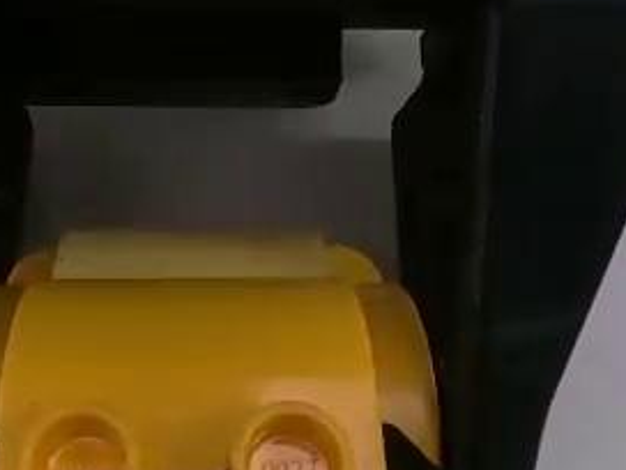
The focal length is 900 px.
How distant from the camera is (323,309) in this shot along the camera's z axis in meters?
0.085

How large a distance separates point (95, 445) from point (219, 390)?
11 millimetres

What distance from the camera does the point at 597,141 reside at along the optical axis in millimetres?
85

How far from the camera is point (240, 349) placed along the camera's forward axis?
8.0 cm

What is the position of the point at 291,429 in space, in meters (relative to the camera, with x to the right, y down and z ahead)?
(-0.002, 0.016, 0.076)

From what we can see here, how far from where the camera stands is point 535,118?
8.4 centimetres

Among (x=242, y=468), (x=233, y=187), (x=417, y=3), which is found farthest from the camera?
(x=233, y=187)

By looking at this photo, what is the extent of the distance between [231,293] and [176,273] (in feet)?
0.053

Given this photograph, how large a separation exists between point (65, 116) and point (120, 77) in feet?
0.096

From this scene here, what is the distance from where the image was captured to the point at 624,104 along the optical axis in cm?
8.4

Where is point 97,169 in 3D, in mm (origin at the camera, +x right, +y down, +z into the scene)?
(-37, -11, 150)

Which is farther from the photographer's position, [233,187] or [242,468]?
[233,187]

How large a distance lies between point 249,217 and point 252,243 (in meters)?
0.045

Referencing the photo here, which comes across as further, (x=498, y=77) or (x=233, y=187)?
(x=233, y=187)

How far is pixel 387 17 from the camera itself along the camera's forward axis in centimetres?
10.0

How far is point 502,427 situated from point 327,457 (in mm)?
26

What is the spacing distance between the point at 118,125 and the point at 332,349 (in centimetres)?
8.5

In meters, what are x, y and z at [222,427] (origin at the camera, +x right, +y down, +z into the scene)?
(-0.008, 0.016, 0.077)

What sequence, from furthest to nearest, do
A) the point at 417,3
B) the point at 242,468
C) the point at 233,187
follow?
1. the point at 233,187
2. the point at 417,3
3. the point at 242,468

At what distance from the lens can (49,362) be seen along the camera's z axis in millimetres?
77

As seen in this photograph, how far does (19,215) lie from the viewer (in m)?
0.136

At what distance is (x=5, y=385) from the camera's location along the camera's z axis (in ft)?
0.247
